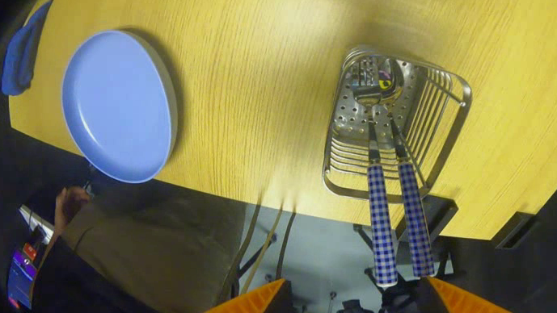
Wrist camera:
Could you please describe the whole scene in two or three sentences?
A light wooden table holds a round blue plate on one side and a metal wire rack or basket on the other, with two utensils with blue-and-white checked handles resting in it. A piece of blue cloth lies near the table's edge, and part of a person is visible beside the table. Orange gripper parts show at the bottom of the photo.
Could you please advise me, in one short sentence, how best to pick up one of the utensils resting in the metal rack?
Grasp it by its checked handle and lift it gently clear of the rack.
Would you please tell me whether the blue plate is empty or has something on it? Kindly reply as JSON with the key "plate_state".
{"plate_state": "empty"}
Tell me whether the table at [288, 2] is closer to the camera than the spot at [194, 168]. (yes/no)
Yes
